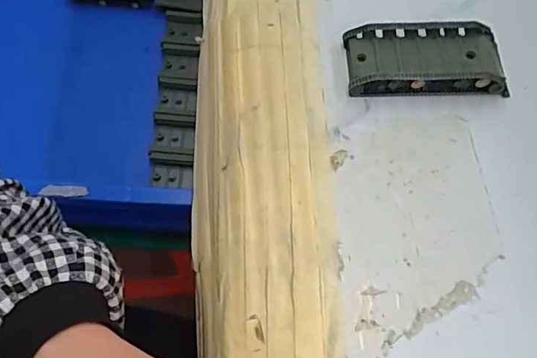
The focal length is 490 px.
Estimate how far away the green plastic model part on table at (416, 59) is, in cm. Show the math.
Edge pixels: (347, 58), (500, 59)
Actual size ≈ 9.4 cm
Size in pixels = √((500 - 347)² + (59 - 58)²) = 153 px
Distance = focal length · actual size / size in pixels = 490 · 9.4 / 153 = 30.1 cm
